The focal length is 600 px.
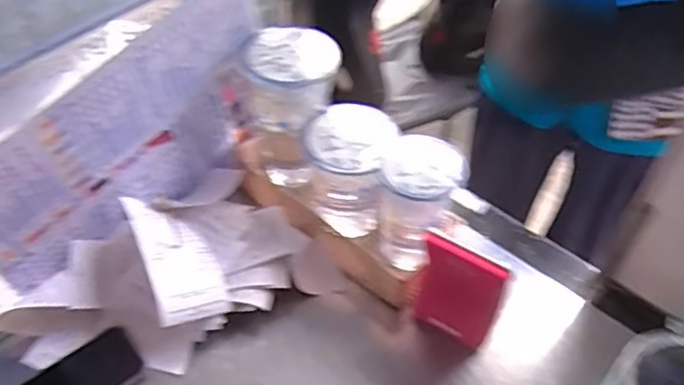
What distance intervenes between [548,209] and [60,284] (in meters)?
0.998

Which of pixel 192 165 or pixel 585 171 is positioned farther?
pixel 585 171

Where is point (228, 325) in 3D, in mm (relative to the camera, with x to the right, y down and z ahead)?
(-128, 150, 673)

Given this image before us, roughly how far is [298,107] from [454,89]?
131.1 centimetres

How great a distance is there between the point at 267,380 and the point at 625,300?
1.475 ft

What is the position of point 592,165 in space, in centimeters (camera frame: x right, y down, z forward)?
(47.6, -5.0, 113.7)

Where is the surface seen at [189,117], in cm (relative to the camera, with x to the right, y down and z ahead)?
(-18.2, -8.8, 72.4)

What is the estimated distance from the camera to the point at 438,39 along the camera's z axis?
6.771ft

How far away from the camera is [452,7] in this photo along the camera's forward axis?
1935 mm

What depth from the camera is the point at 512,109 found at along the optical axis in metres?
1.017

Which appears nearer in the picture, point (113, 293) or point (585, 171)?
point (113, 293)

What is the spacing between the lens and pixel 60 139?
22.93 inches

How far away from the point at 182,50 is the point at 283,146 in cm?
23.4

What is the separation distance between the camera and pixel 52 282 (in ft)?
2.204

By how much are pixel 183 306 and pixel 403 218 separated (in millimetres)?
269

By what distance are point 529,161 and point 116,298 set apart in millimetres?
782

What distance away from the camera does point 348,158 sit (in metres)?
0.681

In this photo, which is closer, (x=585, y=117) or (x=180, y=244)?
(x=180, y=244)

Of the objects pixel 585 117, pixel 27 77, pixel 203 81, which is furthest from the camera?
pixel 585 117

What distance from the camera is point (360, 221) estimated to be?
30.58 inches

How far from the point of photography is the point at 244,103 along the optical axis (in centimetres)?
78.4

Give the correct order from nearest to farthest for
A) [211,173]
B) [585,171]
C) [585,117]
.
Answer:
[211,173]
[585,117]
[585,171]

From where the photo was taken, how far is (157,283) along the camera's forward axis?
63.9 centimetres
